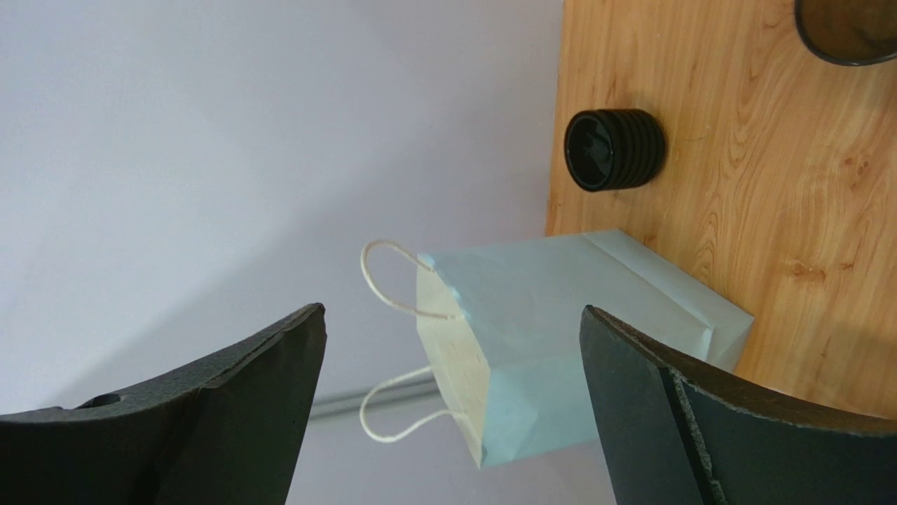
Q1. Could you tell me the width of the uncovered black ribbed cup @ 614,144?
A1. 10.9 cm

